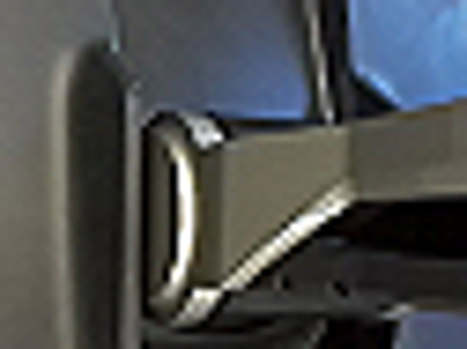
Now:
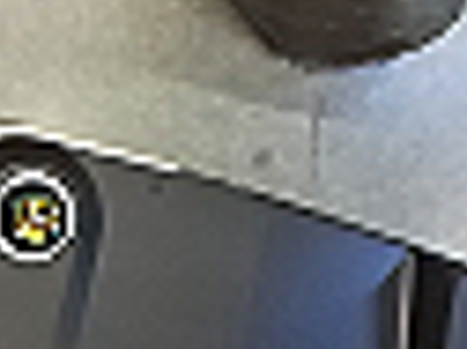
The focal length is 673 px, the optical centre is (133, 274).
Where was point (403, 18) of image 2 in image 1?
out of view
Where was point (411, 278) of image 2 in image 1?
out of view
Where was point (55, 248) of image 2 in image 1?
out of view
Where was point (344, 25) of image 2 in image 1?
out of view
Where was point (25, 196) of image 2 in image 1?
out of view
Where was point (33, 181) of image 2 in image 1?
out of view
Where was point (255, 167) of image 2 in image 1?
out of view
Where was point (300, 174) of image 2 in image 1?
out of view
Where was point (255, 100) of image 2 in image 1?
out of view
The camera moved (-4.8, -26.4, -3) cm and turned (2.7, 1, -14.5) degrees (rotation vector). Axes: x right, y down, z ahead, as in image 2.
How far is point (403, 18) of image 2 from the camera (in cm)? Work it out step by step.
Match in image 1: out of view, so can't triangulate
Depth ≈ 66.6 cm
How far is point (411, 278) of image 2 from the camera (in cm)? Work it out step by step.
Match in image 1: out of view, so can't triangulate
Depth ≈ 60.1 cm
